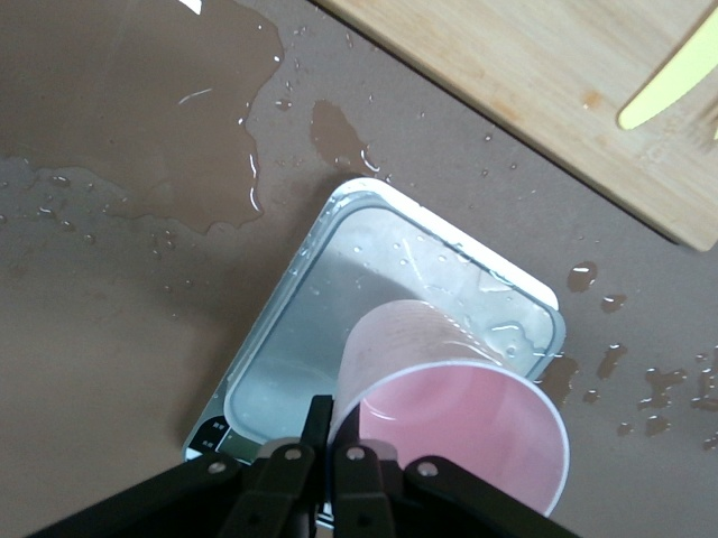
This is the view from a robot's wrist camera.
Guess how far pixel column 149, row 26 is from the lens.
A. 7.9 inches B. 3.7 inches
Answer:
A
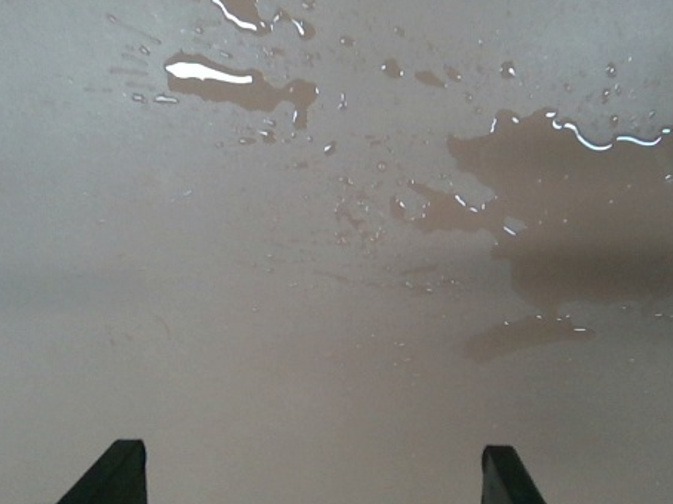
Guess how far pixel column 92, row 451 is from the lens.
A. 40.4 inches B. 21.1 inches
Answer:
B
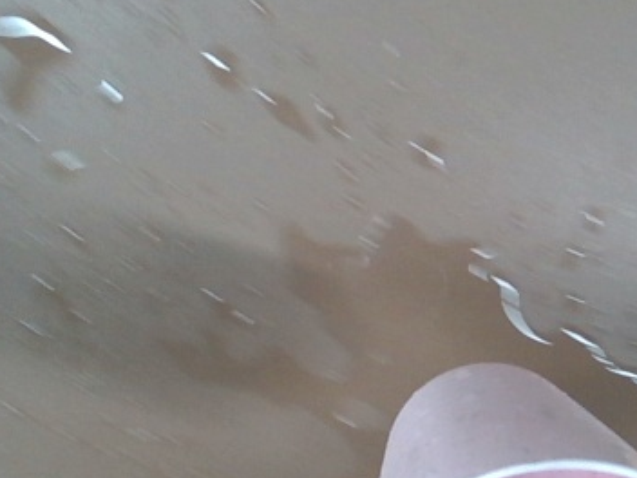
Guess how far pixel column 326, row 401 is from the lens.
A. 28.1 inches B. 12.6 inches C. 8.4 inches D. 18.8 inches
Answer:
B
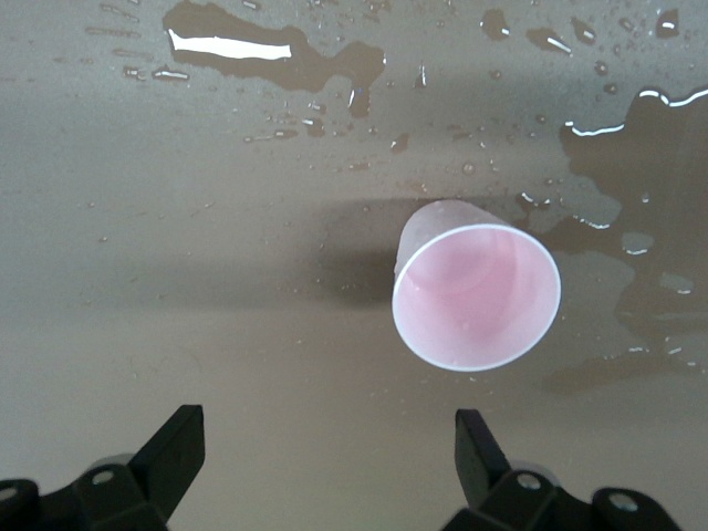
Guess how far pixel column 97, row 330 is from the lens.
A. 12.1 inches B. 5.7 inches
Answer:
A
